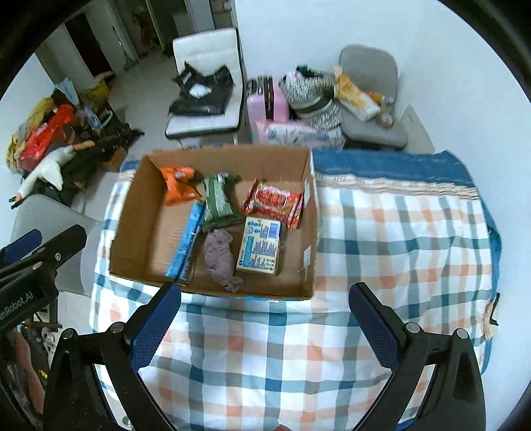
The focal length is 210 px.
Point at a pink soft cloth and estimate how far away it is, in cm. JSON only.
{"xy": [216, 250], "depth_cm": 34.5}
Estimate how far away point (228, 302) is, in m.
0.34
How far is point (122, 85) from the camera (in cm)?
222.9
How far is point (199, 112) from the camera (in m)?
0.95
